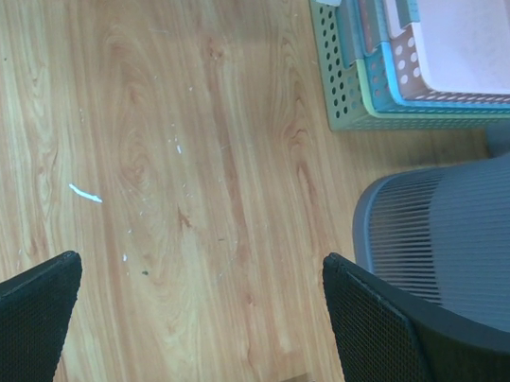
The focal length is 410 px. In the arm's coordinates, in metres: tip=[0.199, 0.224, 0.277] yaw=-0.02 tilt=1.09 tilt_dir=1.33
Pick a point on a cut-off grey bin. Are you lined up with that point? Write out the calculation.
Cut-off grey bin: pixel (489, 234)
Going straight down, the gripper lands at: (101, 274)
Gap right in the picture ≈ 0.313 m
Gap up in the picture ≈ 0.035 m
Picture right, in the arm's axes = (cos(yaw), sin(yaw)) = (cos(-0.02), sin(-0.02)) = (1.000, -0.020)
Picture up, in the arm's axes = (-sin(yaw), cos(yaw)) = (0.020, 1.000)
Move = gap right * picture right + gap up * picture up = 0.313 * (1.000, -0.020) + 0.035 * (0.020, 1.000) = (0.314, 0.029) m
New position = tip + move = (0.199, 0.224) + (0.314, 0.029) = (0.513, 0.253) m
Distance to move = sqrt(0.314^2 + 0.029^2) = 0.315 m
Lined up (within 0.02 m)? 0.315 >= 0.02, so no
